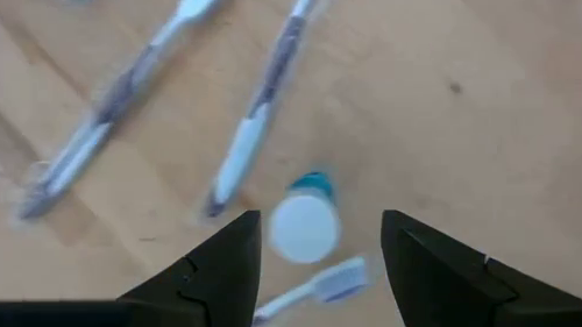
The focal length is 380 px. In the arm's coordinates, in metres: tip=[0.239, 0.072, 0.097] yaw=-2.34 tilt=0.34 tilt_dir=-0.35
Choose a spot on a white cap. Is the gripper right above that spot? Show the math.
White cap: pixel (304, 220)
Going straight down, the gripper lands at: (324, 209)
Error right in the image ≈ -0.007 m
Error up in the image ≈ -0.004 m
Image right, in the arm's axes = (cos(yaw), sin(yaw)) = (cos(-2.34), sin(-2.34)) = (-0.696, -0.718)
Image up, in the arm's axes = (-sin(yaw), cos(yaw)) = (0.718, -0.696)
Move = error right · image right + error up · image up = -0.007 · (-0.696, -0.718) + (-0.004) · (0.718, -0.696) = (0.002, 0.008) m
Target = tip + move = (0.239, 0.072) + (0.002, 0.008) = (0.241, 0.080) m
Distance to move = √(0.002² + 0.008²) = 0.008 m
Lined up (within 0.02 m)? 0.008 < 0.02, so yes
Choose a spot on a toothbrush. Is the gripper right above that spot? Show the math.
Toothbrush: pixel (198, 1)
Going straight down, the gripper lands at: (324, 209)
Error right in the image ≈ -0.075 m
Error up in the image ≈ 0.103 m
Image right, in the arm's axes = (cos(yaw), sin(yaw)) = (cos(-2.34), sin(-2.34)) = (-0.696, -0.718)
Image up, in the arm's axes = (-sin(yaw), cos(yaw)) = (0.718, -0.696)
Move = error right · image right + error up · image up = -0.075 · (-0.696, -0.718) + 0.103 · (0.718, -0.696) = (0.126, -0.018) m
Target = tip + move = (0.239, 0.072) + (0.126, -0.018) = (0.365, 0.054) m
Distance to move = √(0.126² + (-0.018)²) = 0.127 m
Lined up (within 0.02 m)? 0.127 ≥ 0.02, so no
